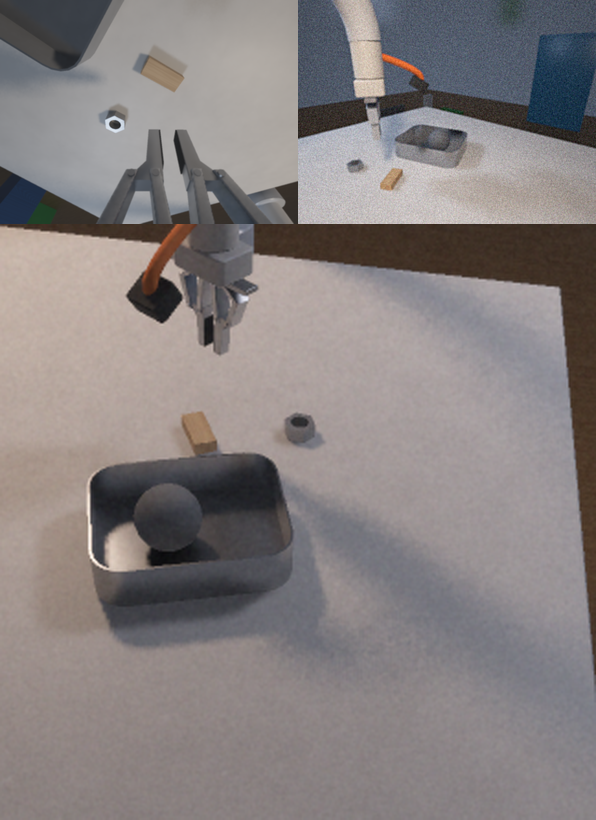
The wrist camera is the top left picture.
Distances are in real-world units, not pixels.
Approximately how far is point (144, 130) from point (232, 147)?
19.6 centimetres

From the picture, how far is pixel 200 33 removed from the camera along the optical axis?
0.180 metres

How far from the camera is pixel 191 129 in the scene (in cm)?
26.7

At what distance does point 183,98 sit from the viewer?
231 millimetres

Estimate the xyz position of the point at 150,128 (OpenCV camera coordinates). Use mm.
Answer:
(2, 32, 265)

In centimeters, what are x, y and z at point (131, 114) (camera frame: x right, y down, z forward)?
(-3.2, 0.5, 24.7)

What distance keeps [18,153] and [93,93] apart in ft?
0.783

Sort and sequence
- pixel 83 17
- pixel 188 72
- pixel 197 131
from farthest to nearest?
pixel 197 131 > pixel 188 72 > pixel 83 17

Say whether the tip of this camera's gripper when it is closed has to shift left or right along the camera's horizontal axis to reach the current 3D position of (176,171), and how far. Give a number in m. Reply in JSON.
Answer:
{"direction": "right", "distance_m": 0.051}

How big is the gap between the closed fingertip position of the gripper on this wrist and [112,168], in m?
0.258

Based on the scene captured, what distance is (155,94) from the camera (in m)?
0.226

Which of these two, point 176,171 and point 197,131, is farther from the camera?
point 176,171

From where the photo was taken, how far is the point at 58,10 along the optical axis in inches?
6.39

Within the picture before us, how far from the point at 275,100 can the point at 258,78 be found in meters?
0.059

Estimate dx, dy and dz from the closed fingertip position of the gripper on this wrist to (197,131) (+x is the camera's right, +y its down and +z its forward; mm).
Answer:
(80, 17, 145)

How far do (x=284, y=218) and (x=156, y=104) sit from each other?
0.461m

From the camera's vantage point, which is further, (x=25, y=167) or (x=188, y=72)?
(x=25, y=167)

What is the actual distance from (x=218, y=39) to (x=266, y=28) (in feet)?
0.200

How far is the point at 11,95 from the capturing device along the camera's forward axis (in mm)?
224

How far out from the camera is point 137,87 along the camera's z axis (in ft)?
0.719

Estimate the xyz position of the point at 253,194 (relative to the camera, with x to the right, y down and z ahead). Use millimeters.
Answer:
(315, 248, 413)

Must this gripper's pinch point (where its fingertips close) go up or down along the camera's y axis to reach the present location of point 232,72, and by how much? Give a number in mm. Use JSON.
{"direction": "up", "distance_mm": 81}

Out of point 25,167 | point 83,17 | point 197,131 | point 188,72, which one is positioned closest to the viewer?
point 83,17

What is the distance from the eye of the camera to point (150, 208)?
0.444 meters

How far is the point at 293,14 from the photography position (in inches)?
6.70

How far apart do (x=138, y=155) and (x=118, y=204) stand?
243 mm
